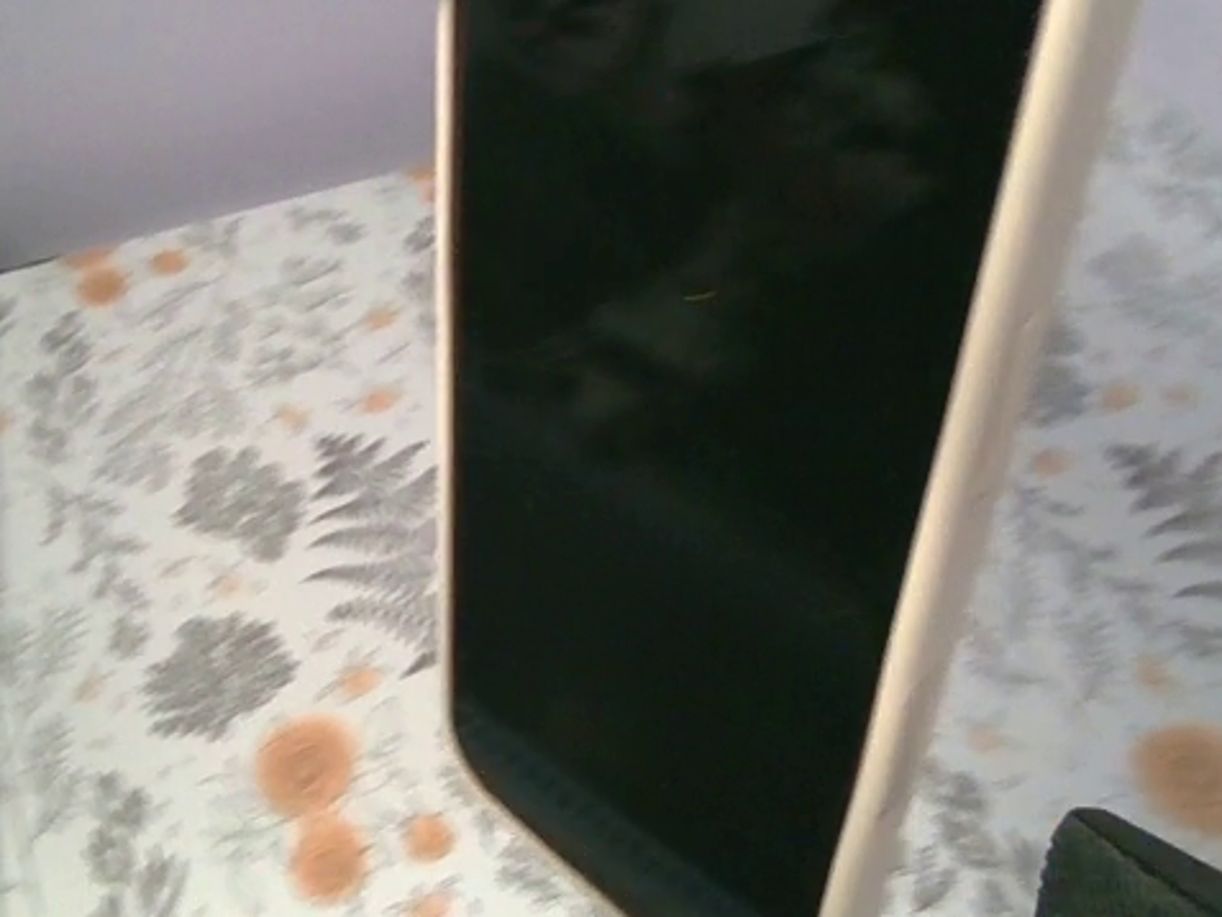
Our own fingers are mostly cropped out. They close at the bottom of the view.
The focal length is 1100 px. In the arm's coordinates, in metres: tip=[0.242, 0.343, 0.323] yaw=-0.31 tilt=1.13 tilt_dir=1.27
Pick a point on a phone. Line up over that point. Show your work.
Phone: at (772, 142)
Spot straight below the gripper: below the image
Error right in the image ~ 0.026 m
Error up in the image ~ 0.059 m
Image right, in the arm's axes = (cos(yaw), sin(yaw)) = (cos(-0.31), sin(-0.31)) = (0.952, -0.305)
Image up, in the arm's axes = (-sin(yaw), cos(yaw)) = (0.305, 0.952)
Move = error right * image right + error up * image up = 0.026 * (0.952, -0.305) + 0.059 * (0.305, 0.952) = (0.043, 0.048) m
Target = tip + move = (0.242, 0.343) + (0.043, 0.048) = (0.285, 0.391) m
Length of the move = sqrt(0.043**2 + 0.048**2) = 0.064 m
Lined up before the move (within 0.02 m)? 0.064 >= 0.02, so no
